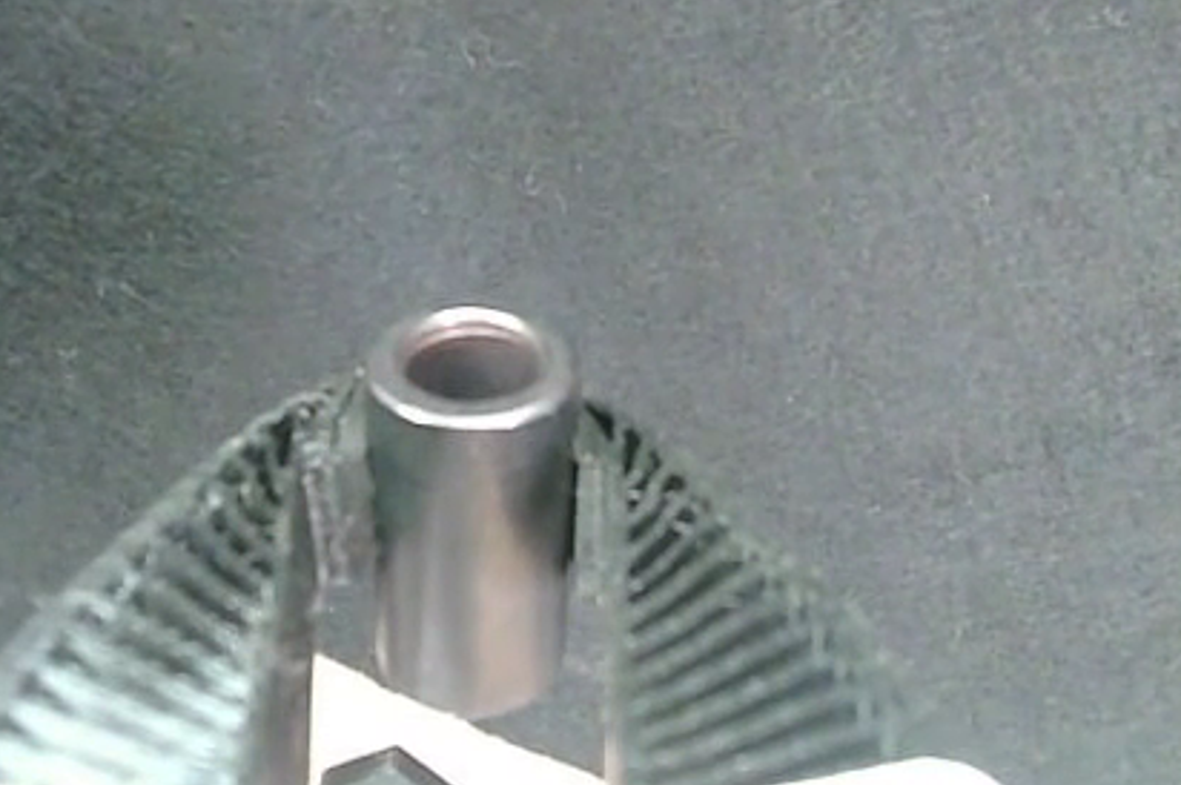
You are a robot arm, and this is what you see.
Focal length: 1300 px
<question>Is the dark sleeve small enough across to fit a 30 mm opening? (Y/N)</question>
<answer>Y</answer>
